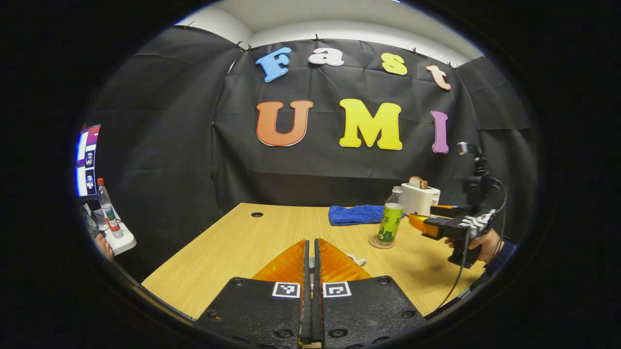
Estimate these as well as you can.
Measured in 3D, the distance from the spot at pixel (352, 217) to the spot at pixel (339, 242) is 0.166 meters.
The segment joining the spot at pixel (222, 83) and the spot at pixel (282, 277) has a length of 1.149 meters.
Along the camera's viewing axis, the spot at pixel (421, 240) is 0.384 meters out.
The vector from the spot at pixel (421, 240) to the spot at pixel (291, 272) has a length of 0.521 meters.
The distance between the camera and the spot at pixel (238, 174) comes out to 0.783 meters.
